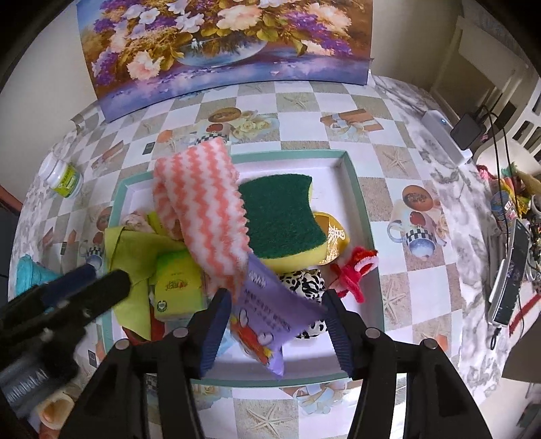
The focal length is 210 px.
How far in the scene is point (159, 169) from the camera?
172mm

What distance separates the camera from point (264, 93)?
0.981 ft

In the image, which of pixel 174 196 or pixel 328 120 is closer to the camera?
pixel 174 196

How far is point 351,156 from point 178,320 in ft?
0.918

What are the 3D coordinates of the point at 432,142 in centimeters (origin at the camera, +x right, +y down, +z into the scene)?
(28.2, -17.0, 26.1)

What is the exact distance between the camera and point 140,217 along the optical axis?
0.598 feet

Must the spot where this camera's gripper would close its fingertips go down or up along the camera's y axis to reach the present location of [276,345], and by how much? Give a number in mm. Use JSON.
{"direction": "down", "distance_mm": 30}

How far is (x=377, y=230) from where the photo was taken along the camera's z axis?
216 mm

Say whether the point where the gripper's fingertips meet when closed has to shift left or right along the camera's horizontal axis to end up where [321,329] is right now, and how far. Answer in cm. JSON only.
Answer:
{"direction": "right", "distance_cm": 3.9}

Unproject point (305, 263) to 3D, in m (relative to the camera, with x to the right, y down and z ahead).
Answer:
(0.024, 0.020, 0.157)

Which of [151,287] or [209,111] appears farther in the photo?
[209,111]

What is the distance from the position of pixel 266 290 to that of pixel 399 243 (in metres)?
0.175

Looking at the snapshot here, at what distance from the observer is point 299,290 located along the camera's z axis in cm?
15.8

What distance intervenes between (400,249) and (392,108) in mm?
273

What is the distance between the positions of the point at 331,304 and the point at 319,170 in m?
0.183

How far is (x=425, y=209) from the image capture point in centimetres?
22.2

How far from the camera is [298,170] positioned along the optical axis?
240 mm

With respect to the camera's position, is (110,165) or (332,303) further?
(110,165)

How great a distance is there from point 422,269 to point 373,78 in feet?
1.385

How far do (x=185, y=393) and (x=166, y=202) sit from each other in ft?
0.602

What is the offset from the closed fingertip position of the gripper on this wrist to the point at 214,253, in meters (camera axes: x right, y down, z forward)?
(-0.046, -0.024, 0.024)

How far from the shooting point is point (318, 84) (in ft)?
0.998

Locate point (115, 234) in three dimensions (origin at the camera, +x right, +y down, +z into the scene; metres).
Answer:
(-0.149, -0.003, 0.154)

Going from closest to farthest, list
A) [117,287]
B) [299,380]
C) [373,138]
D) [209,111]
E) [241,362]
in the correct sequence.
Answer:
[117,287] < [299,380] < [241,362] < [373,138] < [209,111]

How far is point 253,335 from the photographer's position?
0.403 feet

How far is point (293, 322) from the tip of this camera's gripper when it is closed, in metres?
0.024

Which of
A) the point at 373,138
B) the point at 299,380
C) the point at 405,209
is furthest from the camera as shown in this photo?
the point at 373,138
